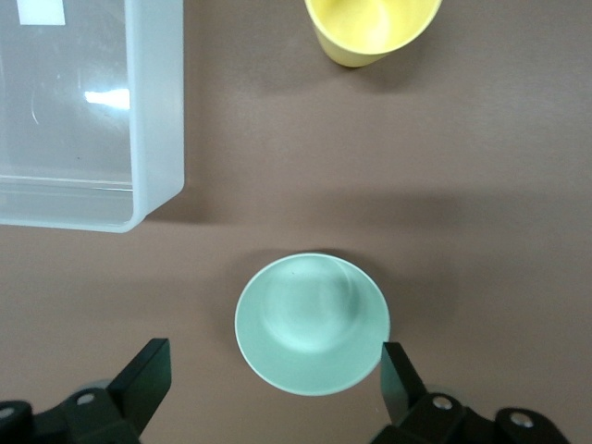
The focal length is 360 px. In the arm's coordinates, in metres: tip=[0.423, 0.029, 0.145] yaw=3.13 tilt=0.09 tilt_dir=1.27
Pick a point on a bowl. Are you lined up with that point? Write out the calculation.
Bowl: pixel (313, 324)
Where the gripper would land: (291, 267)
Error right in the image ≈ 0.018 m
Error up in the image ≈ -0.055 m
Image right, in the arm's axes = (cos(yaw), sin(yaw)) = (cos(3.13), sin(3.13)) = (-1.000, 0.012)
Image up, in the arm's axes = (-sin(yaw), cos(yaw)) = (-0.012, -1.000)
Move = error right × image right + error up × image up = 0.018 × (-1.000, 0.012) + (-0.055) × (-0.012, -1.000) = (-0.017, 0.055) m
Target = tip + move = (0.423, 0.029) + (-0.017, 0.055) = (0.406, 0.084) m
Distance to move = √((-0.017)² + 0.055²) = 0.058 m
Lined up (within 0.02 m)? 0.058 ≥ 0.02, so no
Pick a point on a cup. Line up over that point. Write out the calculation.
Cup: pixel (370, 29)
Where the gripper would land: (291, 267)
Error right in the image ≈ 0.064 m
Error up in the image ≈ 0.189 m
Image right, in the arm's axes = (cos(yaw), sin(yaw)) = (cos(3.13), sin(3.13)) = (-1.000, 0.012)
Image up, in the arm's axes = (-sin(yaw), cos(yaw)) = (-0.012, -1.000)
Move = error right × image right + error up × image up = 0.064 × (-1.000, 0.012) + 0.189 × (-0.012, -1.000) = (-0.066, -0.188) m
Target = tip + move = (0.423, 0.029) + (-0.066, -0.188) = (0.357, -0.159) m
Distance to move = √((-0.066)² + (-0.188)²) = 0.199 m
Lined up already (within 0.02 m)? 0.199 ≥ 0.02, so no
